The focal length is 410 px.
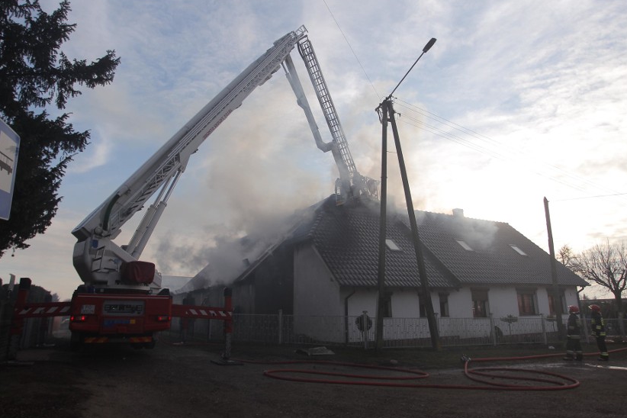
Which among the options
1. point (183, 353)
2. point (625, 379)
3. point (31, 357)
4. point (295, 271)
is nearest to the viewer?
point (625, 379)

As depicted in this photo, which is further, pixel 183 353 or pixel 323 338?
pixel 323 338

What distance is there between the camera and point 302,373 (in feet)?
29.8

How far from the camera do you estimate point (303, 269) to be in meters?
18.1

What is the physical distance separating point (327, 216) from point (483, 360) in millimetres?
9837

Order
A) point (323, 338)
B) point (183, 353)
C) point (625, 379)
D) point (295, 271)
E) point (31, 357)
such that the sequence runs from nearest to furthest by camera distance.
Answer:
point (625, 379) < point (31, 357) < point (183, 353) < point (323, 338) < point (295, 271)

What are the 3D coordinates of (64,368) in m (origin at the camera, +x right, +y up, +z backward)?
(-5.01, -3.22, -8.21)

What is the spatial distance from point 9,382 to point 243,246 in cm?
1498

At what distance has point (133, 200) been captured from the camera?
36.5 ft

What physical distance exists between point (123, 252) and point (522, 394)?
947 cm

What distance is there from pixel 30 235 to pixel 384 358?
10.5 meters

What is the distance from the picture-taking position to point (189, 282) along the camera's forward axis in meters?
29.8

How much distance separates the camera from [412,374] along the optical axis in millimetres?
9104

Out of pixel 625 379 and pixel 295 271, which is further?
pixel 295 271

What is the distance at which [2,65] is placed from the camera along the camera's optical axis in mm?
9711

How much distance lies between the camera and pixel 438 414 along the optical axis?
5.62 meters

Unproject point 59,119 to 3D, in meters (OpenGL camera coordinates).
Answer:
(-6.64, 2.35, -10.70)

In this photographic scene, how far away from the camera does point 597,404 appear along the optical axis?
6.30 m

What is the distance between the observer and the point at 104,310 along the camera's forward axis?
30.3 feet

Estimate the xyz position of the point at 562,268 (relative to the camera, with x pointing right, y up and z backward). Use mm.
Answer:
(15757, -3790, -25952)

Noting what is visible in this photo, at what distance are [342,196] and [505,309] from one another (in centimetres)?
1012

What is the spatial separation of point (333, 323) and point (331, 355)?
9.05 feet

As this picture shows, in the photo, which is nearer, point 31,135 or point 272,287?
point 31,135
